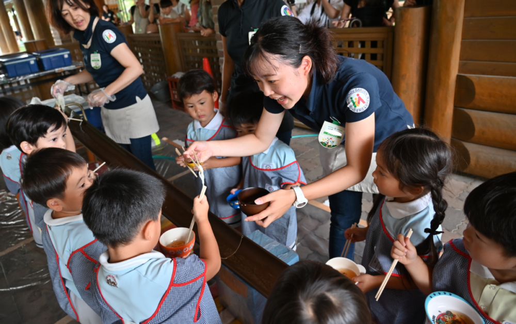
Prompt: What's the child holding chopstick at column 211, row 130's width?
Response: 28.6 cm.

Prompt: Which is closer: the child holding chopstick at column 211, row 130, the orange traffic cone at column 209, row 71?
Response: The child holding chopstick.

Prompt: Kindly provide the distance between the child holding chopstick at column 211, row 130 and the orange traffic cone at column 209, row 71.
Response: 252.9 cm.

